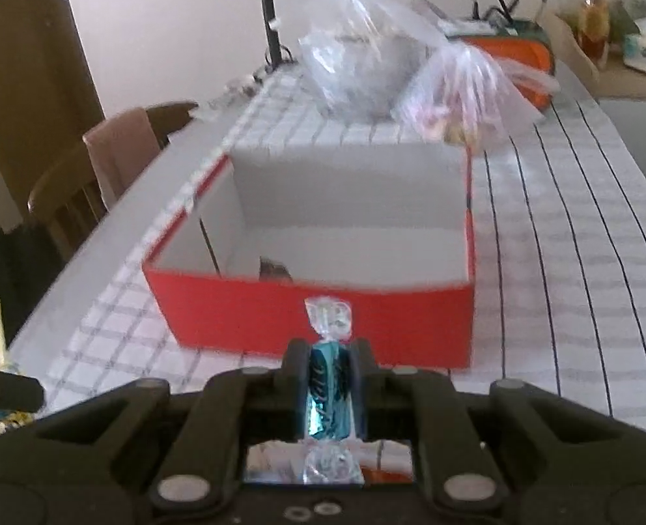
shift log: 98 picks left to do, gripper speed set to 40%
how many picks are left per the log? The log says 98 picks are left.
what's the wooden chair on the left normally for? It's normally used for sitting on.
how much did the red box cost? can't tell from the photo
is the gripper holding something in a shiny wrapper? yes, it is
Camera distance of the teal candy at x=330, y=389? About 11.5 cm.
